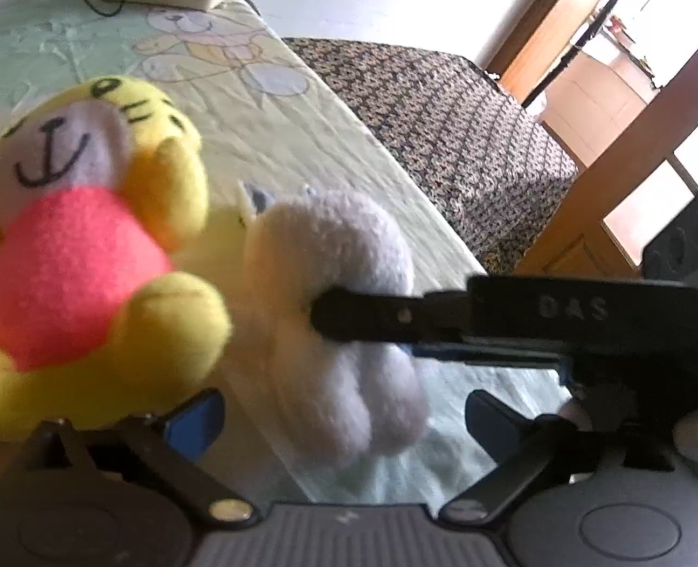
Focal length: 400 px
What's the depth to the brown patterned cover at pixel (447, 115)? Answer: Roughly 69.9 cm
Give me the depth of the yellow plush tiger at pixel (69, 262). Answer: Roughly 10.8 cm
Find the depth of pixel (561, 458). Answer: Roughly 7.9 cm
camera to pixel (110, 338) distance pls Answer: Roughly 10.5 cm
